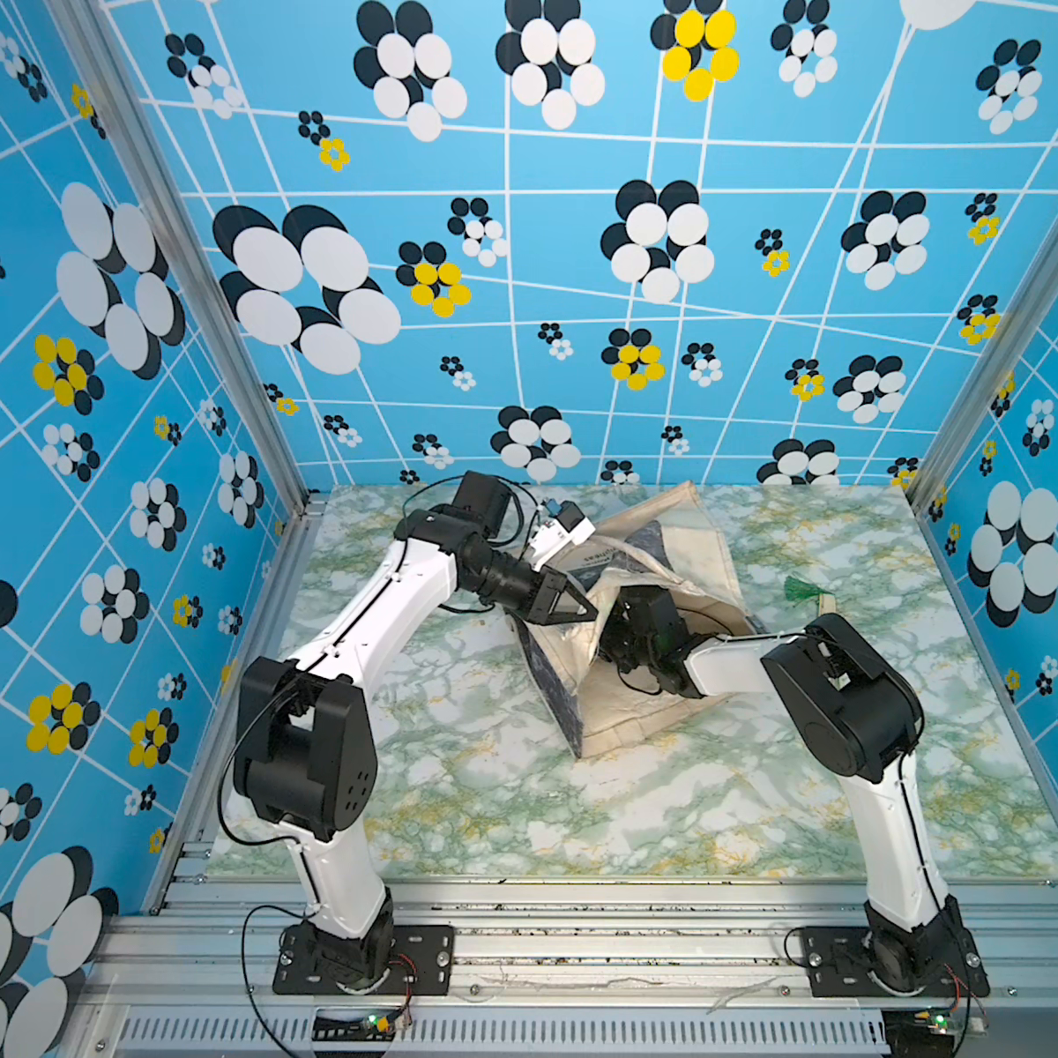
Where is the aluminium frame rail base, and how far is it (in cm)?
(541, 967), 76.3 cm
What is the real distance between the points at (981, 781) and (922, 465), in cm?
57.9
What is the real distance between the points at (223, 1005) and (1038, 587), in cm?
120.0
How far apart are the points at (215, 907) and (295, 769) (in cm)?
49.4
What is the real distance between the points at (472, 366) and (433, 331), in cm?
8.5
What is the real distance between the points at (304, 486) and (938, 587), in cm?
116.2
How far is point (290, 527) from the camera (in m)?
1.251
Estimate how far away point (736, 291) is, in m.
0.966
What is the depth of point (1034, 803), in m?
0.870
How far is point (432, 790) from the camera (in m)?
0.884
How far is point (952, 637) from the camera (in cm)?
103.1
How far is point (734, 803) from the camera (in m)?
0.873
